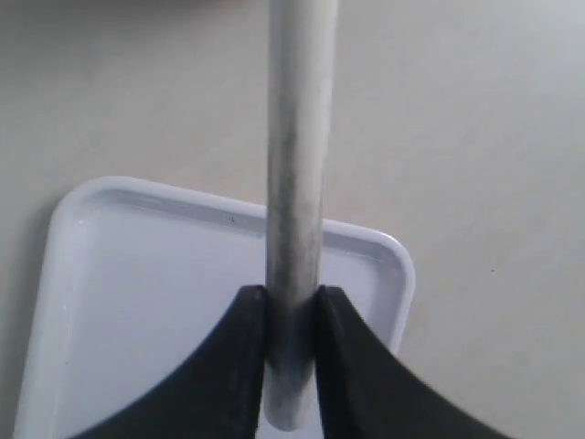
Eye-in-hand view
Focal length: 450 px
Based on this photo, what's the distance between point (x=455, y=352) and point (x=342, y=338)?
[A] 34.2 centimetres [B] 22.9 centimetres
B

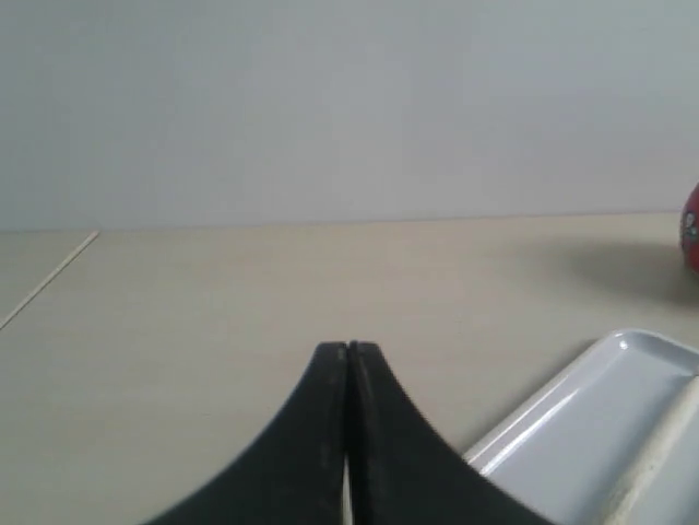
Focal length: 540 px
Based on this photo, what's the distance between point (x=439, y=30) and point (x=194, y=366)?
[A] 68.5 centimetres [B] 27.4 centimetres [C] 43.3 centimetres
C

